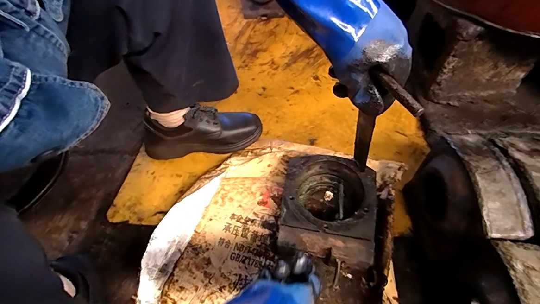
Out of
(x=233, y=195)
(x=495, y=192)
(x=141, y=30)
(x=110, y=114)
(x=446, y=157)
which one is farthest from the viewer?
(x=110, y=114)

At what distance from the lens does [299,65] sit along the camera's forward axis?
82.6 centimetres

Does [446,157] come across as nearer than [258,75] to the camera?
Yes

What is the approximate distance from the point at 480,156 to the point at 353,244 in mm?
214

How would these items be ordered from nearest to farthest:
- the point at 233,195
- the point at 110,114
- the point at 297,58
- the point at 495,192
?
the point at 495,192 → the point at 233,195 → the point at 110,114 → the point at 297,58

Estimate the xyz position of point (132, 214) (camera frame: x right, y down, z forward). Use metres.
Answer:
(-0.275, 0.125, 0.546)

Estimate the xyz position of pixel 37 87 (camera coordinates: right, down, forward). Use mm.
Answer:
(-166, -46, 195)

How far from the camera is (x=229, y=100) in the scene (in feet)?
2.442

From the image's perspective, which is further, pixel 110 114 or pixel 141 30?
pixel 110 114

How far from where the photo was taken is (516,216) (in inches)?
13.12

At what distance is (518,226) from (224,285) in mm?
424

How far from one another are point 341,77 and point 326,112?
0.382m

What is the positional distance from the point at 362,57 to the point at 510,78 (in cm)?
51.8

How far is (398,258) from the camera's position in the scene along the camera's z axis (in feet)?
1.613

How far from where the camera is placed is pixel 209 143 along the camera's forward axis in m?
0.626

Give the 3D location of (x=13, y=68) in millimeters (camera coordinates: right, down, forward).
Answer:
(-171, -56, 183)

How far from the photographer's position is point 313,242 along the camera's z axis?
0.427 metres

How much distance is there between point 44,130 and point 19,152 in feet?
0.059

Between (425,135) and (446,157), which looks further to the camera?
(425,135)

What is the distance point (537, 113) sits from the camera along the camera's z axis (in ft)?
1.928

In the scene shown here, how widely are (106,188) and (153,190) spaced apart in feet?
0.361

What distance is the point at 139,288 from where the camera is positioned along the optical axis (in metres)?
0.466

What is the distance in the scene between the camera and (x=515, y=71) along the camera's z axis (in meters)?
0.571
